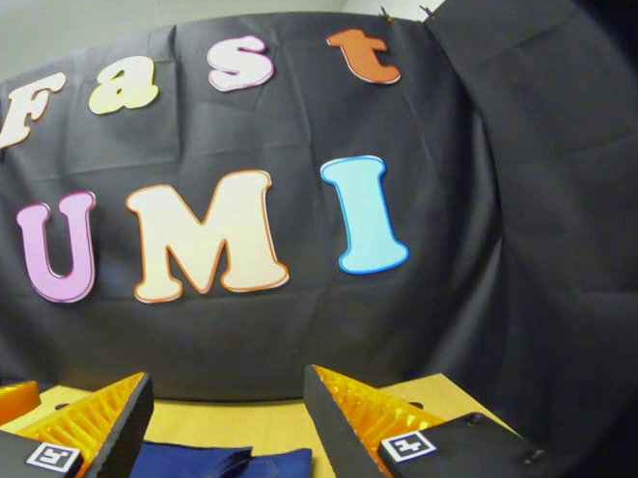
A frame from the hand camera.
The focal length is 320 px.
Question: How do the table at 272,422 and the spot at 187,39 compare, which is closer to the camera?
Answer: table at 272,422

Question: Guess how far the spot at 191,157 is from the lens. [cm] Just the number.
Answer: 71

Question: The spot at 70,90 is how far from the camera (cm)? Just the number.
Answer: 66

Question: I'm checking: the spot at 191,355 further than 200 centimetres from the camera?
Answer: nope

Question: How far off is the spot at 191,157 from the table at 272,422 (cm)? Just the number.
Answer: 75

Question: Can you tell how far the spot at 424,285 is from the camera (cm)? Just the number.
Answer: 73

